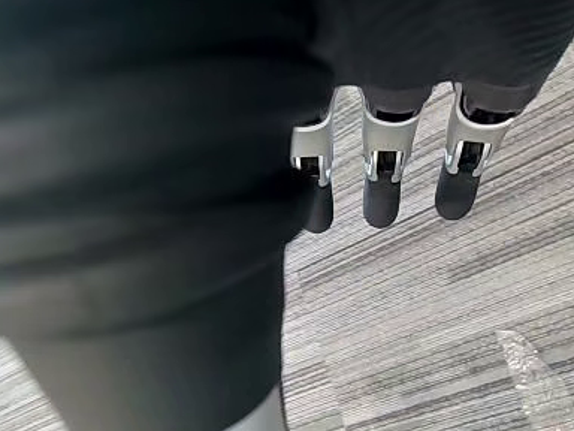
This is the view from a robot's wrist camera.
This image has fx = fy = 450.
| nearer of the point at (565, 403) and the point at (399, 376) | The point at (565, 403). |
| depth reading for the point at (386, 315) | 0.614 m. |
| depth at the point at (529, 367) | 0.508 m. |
